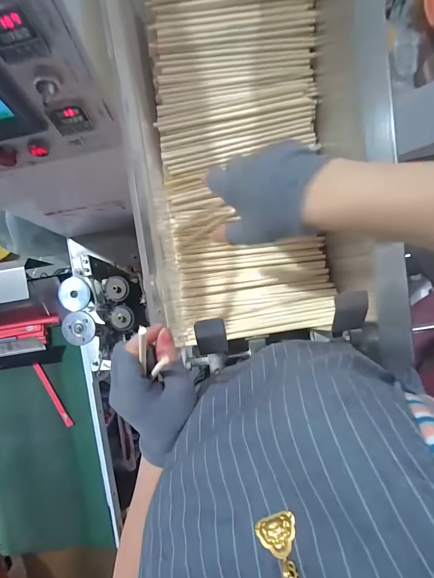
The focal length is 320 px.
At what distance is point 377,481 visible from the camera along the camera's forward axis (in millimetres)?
160

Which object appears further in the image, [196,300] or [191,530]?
[196,300]

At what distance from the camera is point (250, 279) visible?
0.437 m

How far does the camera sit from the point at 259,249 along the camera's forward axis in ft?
1.475

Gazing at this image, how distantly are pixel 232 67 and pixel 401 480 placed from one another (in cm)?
47.8

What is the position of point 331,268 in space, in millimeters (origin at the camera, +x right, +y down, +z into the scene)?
(144, -21, 435)

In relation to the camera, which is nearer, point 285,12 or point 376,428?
point 376,428

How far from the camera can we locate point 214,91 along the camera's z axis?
449mm

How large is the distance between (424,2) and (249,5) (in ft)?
5.058

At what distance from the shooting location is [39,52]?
33.1cm

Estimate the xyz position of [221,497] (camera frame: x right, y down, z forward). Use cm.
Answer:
(0.2, 14.2, 20.5)

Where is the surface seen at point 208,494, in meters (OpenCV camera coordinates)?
(-0.007, 0.145, 0.210)

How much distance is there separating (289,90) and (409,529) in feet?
1.547

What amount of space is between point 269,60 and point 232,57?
4.7 centimetres

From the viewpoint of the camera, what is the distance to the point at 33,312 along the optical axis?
0.897 meters

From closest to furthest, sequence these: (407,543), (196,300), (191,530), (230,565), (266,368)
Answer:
(407,543)
(230,565)
(191,530)
(266,368)
(196,300)

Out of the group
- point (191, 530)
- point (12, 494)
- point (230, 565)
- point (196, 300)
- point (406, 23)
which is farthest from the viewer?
point (406, 23)

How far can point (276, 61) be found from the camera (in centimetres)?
44.9

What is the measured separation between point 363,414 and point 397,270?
0.166 meters

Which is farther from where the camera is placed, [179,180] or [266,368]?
[179,180]

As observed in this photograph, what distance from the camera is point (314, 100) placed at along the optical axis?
0.448 m

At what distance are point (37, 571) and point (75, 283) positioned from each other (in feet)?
3.374

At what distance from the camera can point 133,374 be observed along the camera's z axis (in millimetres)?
265
